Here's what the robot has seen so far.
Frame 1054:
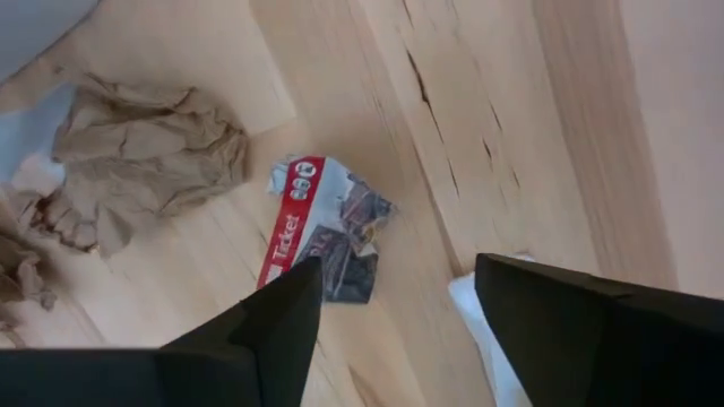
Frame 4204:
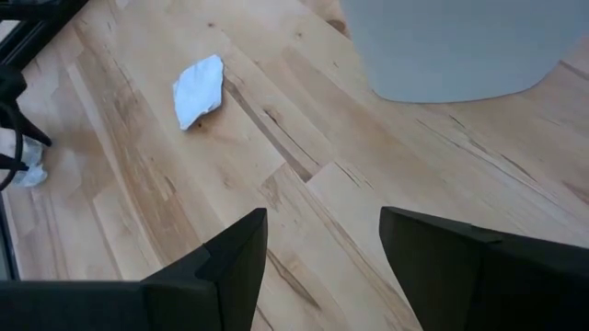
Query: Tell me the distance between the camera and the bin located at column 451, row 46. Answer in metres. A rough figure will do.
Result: ~0.19 meters
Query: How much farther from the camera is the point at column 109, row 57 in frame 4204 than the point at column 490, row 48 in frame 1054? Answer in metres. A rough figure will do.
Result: 0.30 meters
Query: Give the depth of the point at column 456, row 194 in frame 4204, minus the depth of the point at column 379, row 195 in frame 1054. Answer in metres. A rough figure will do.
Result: 0.08 meters
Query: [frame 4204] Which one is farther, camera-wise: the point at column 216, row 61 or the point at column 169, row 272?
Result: the point at column 216, row 61
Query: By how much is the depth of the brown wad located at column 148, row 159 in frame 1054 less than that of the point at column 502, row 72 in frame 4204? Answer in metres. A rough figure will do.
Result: 0.05 meters
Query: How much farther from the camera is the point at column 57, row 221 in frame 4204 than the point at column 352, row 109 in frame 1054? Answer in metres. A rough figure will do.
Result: 0.23 meters
